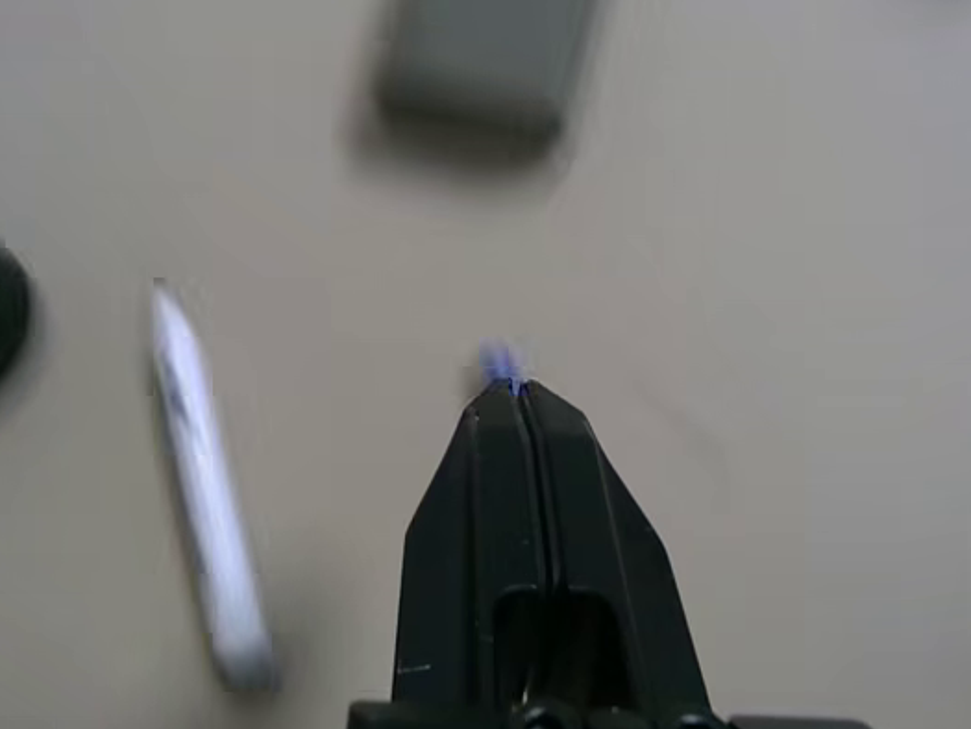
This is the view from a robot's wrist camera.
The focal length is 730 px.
longest extent of the white marker: 12.7 centimetres
